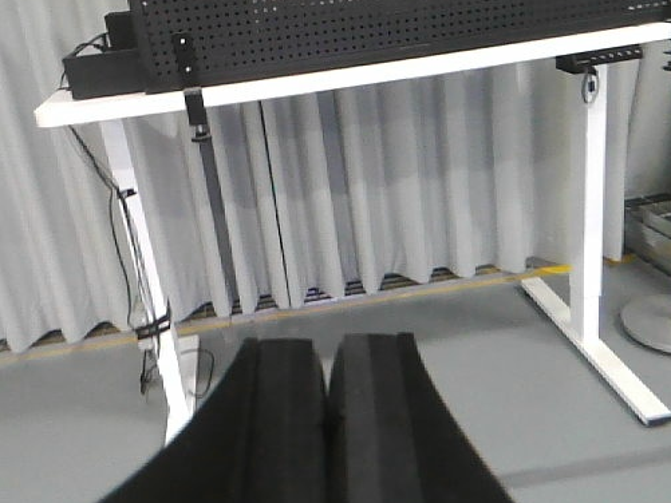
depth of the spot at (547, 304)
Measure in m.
1.927 metres
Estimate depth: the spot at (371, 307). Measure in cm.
205.5 centimetres
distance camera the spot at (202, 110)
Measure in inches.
42.4 inches
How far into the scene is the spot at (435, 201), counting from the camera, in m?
2.032 metres
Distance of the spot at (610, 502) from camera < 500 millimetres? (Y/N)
N
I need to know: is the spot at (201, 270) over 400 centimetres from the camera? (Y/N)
N
